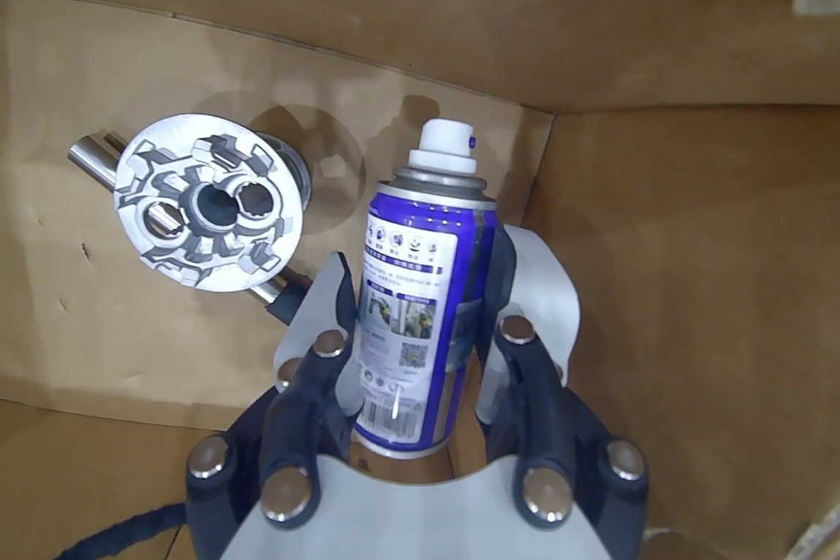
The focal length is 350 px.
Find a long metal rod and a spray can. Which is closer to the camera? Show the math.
Long metal rod: at (93, 154), depth ≈ 13.2 cm
Spray can: at (432, 221), depth ≈ 10.3 cm
Comparison: 10.3 < 13.2
Closer: spray can
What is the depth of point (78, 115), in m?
0.14
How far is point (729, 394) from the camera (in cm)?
7.7
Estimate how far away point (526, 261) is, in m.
0.10
